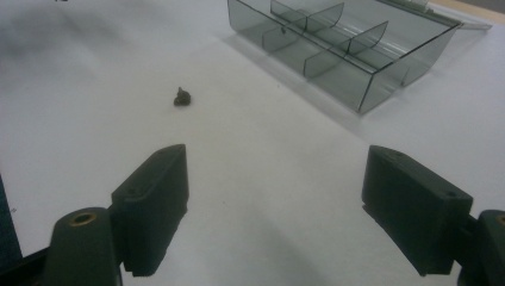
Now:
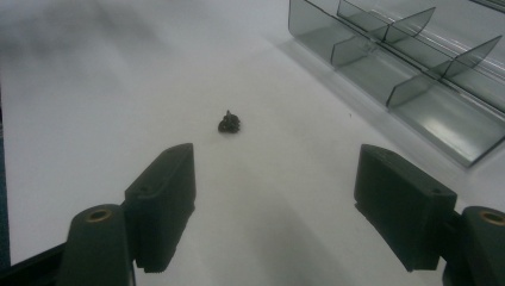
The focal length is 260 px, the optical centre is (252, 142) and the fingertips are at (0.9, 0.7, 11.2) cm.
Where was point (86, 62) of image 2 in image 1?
[58, 61]
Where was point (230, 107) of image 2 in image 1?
[182, 86]
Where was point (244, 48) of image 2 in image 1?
[195, 42]
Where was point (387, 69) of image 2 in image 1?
[306, 50]
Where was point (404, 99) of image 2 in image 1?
[319, 71]
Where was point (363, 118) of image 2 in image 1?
[288, 87]
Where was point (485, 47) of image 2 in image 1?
[378, 29]
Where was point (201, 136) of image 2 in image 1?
[161, 111]
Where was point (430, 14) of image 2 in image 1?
[341, 8]
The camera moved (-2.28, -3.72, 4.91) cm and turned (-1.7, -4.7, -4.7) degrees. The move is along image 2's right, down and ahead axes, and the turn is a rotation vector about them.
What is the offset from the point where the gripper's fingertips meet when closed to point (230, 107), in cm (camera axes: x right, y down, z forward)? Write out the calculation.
In image 1: (182, 86)
Lens distortion: small
Without the rotation = (182, 86) rotated by (1.7, 4.7, 4.7) degrees = (209, 74)
Disparity in y = 74 − 107 = -33 px
Pixels from centre = 74 − 142 = -68 px
Depth = (focal length × move down − pixels from centre × move ahead) ÷ disparity = (260 × (-3.72) − (-68) × 4.91) ÷ (-33) = (-967.2 − (-333.88)) ÷ (-33) = -633.32 ÷ (-33) = 19.2 cm
Right of the camera = (x − centre x) × depth ÷ focal length = (230 − 252) × 19.2 ÷ 260 = -1.6 cm
Down from the camera = (y − centre y) × depth ÷ focal length = (107 − 142) × 19.2 ÷ 260 = -2.6 cm
From the fingertips = (right, down, depth) − fingertips = (-1.6, -2.6, 19.2) − (0.9, 0.7, 11.2) = (-2.5, -3.3, 8.0) cm
Is that point where the fingertips would close? no
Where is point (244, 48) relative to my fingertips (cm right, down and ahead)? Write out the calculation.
In image 1: (195, 42)
Lens distortion: small
Without the rotation = (195, 42) rotated by (1.7, 4.7, 4.7) degrees = (225, 31)
Disparity in x = 225 − 244 = -19 px
Pixels from centre = 225 − 252 = -27 px
Depth = (focal length × move right − pixels from centre × move ahead) ÷ disparity = (260 × (-2.28) − (-27) × 4.91) ÷ (-19) = (-592.8 − (-132.57)) ÷ (-19) = -460.23 ÷ (-19) = 24.2 cm
Right of the camera = (x − centre x) × depth ÷ focal length = (244 − 252) × 24.2 ÷ 260 = -0.7 cm
Down from the camera = (y − centre y) × depth ÷ focal length = (48 − 142) × 24.2 ÷ 260 = -8.7 cm
From the fingertips = (right, down, depth) − fingertips = (-0.7, -8.7, 24.2) − (0.9, 0.7, 11.2) = (-1.6, -9.4, 13.0) cm
Is that point where the fingertips would close? no
